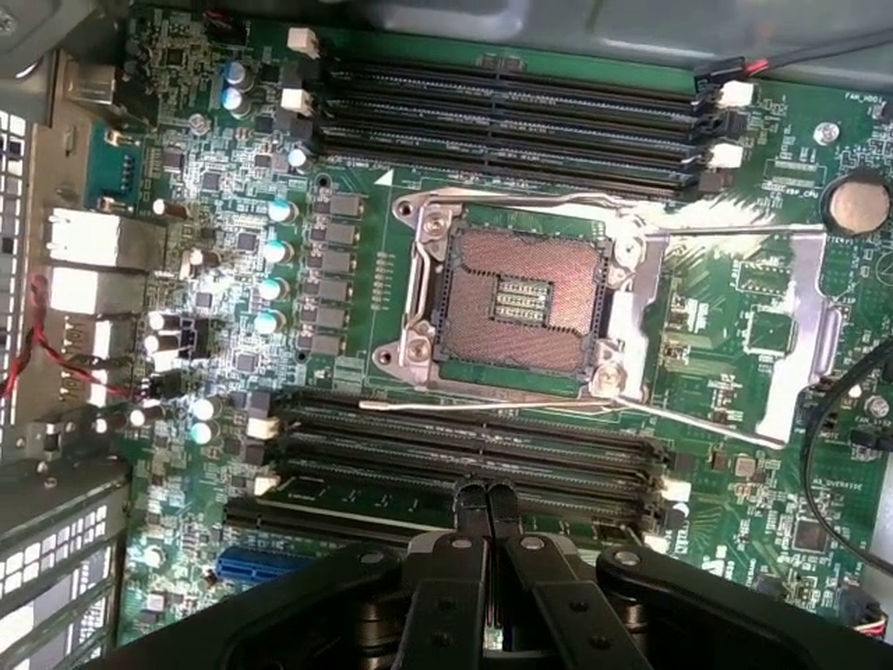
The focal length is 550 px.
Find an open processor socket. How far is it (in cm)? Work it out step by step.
Pixel: (519, 296)
Edge pixels: (435, 288), (603, 312)
Size in pixels = sqrt((603 - 435)**2 + (312 - 288)**2) = 170 px
Actual size ~ 6.2 cm
Depth = focal length * actual size / size in pixels = 550 * 6.2 / 170 = 20.1 cm
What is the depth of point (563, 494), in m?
0.204
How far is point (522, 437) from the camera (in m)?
0.204
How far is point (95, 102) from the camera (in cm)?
18.3
